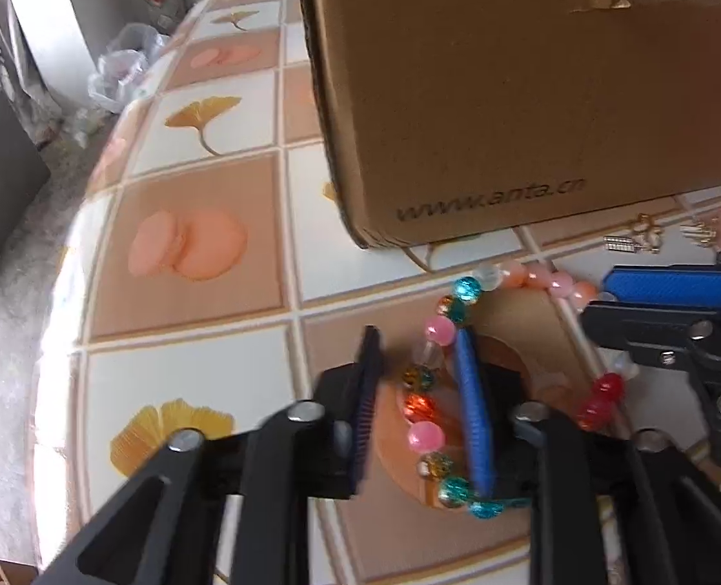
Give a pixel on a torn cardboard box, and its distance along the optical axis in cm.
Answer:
[546, 88], 10.4 cm

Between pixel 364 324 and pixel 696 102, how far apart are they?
16.9 centimetres

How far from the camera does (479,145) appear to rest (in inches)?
4.74

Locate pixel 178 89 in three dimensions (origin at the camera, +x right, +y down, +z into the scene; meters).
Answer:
(-0.142, -0.144, 0.245)

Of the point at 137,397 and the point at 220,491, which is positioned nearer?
the point at 220,491

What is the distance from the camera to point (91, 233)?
179 millimetres

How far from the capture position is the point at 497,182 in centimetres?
13.4

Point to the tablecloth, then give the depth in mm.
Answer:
[191, 244], 167 mm

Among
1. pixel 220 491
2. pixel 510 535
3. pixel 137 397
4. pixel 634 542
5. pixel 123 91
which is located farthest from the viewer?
pixel 123 91

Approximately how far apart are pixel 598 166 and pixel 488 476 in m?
0.129

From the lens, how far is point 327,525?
0.106m

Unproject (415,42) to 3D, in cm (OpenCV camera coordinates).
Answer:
(1.3, -6.5, 8.8)

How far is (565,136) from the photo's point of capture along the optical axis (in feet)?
0.393

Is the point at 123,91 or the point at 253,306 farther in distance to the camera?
the point at 123,91

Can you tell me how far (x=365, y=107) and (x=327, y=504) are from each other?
119 mm

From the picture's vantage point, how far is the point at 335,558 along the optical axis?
100mm

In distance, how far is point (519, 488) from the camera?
0.069 meters

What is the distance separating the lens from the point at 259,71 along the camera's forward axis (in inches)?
9.69

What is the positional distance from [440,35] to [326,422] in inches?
3.94
